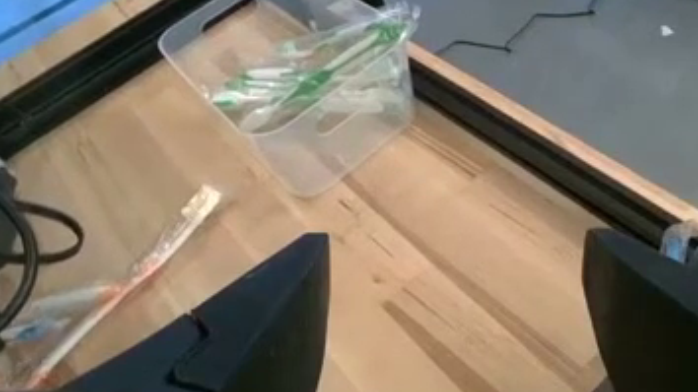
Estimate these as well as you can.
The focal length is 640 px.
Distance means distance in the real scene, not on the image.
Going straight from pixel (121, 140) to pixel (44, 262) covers 135mm.
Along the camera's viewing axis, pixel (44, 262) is 527mm out.
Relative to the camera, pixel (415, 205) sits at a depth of 457mm.
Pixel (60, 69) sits 703mm from the camera.
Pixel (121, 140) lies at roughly 609mm from the camera.
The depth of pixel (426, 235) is 437mm.
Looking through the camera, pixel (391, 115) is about 499mm away.
